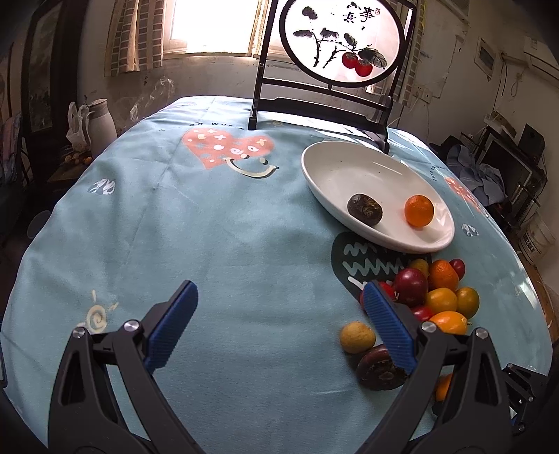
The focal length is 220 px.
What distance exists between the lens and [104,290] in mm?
132

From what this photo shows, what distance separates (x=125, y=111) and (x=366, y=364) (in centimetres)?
142.2

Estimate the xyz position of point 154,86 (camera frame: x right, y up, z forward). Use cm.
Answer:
(-62.6, 67.7, 78.5)

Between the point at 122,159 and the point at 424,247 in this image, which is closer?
the point at 424,247

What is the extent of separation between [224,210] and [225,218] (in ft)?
0.04

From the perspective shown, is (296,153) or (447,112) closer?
(296,153)

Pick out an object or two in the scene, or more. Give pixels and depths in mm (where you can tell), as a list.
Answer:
- white oval plate (331, 167): 337 mm
- round painted panel (335, 38)
- light blue printed tablecloth (210, 224): 207 mm

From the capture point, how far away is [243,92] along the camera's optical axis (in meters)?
0.95

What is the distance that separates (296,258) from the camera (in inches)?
7.93

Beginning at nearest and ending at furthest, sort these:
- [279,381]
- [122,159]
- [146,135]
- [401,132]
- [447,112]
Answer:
[279,381]
[122,159]
[146,135]
[401,132]
[447,112]

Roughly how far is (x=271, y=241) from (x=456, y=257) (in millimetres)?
276

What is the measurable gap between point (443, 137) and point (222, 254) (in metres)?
1.65

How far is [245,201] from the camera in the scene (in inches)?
9.51

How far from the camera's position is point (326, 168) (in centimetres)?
32.8

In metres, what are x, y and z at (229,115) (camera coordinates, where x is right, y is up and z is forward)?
(-0.121, 0.257, 0.466)

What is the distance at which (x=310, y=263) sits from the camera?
0.658ft

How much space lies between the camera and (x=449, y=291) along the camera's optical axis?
0.16 metres

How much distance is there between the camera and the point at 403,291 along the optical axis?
0.17m
